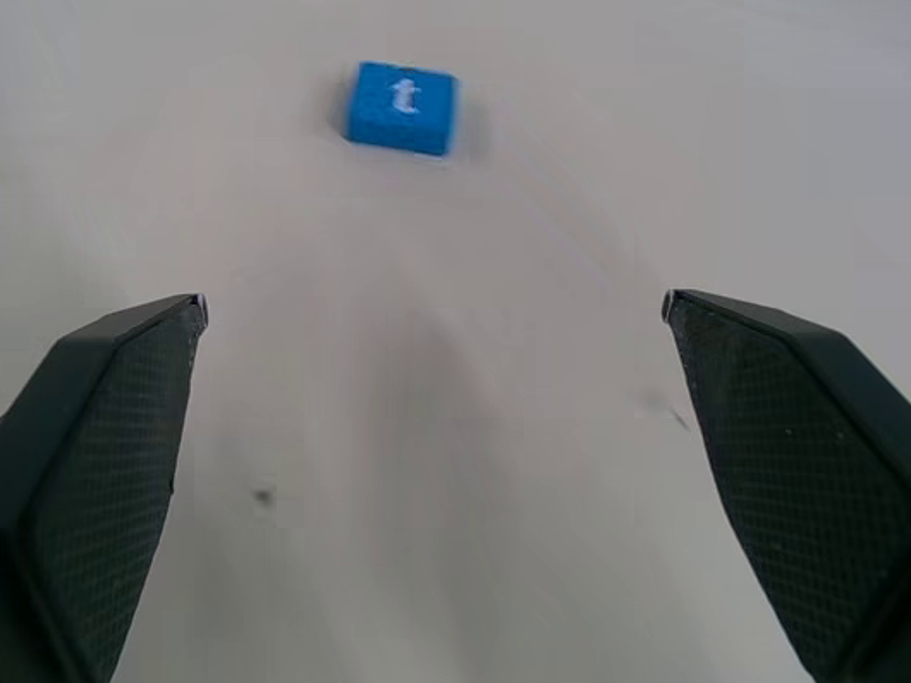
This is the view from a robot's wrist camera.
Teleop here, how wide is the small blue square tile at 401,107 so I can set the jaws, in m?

0.027 meters

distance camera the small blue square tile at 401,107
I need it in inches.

7.1 inches

